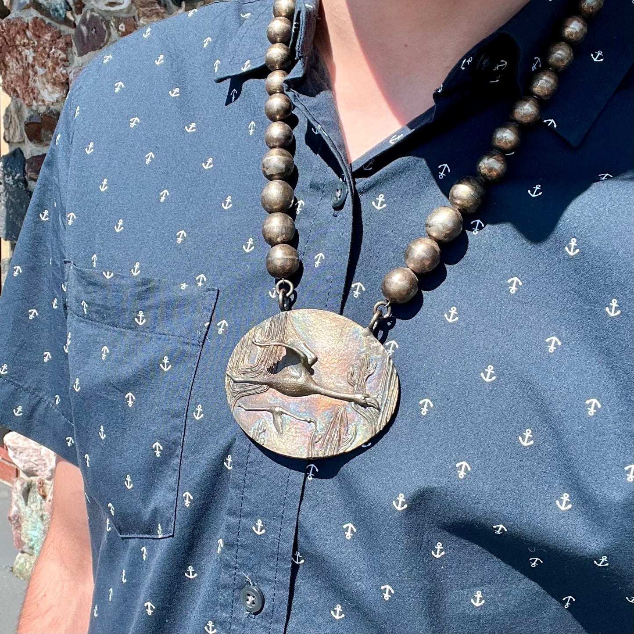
The silver bead located at (399, 285) and the round medallion located at (311, 383) sit about 0.06 meters from each other.
In reality, the round medallion is 0.08 meters wide.
The object referred to as the chest pocket is roughly 0.13 meters long.
